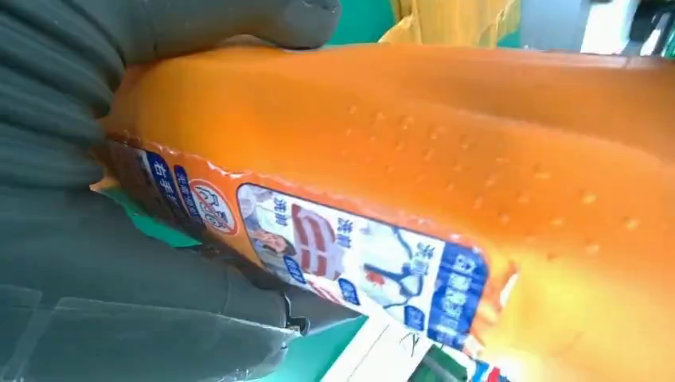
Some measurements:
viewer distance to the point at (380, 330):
31.0 inches
